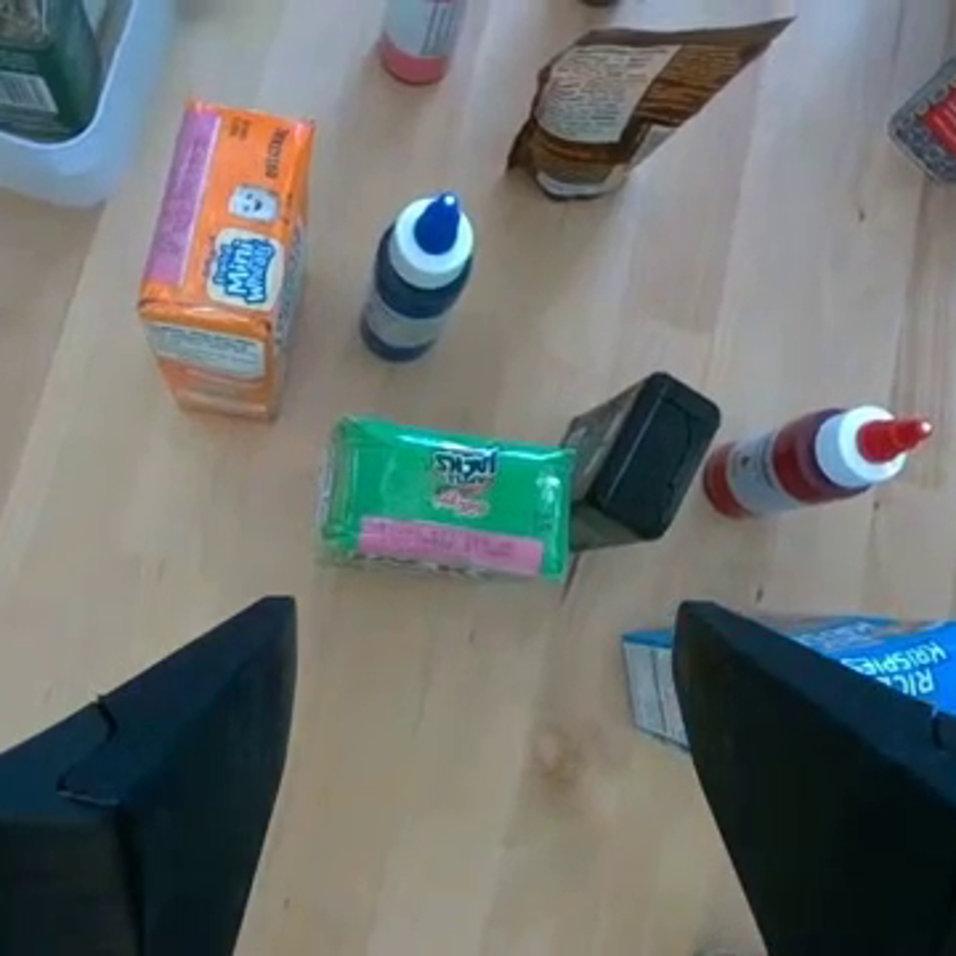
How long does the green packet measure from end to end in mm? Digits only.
72
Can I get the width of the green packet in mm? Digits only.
40
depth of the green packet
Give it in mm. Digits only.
247
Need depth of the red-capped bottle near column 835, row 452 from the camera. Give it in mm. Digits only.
304
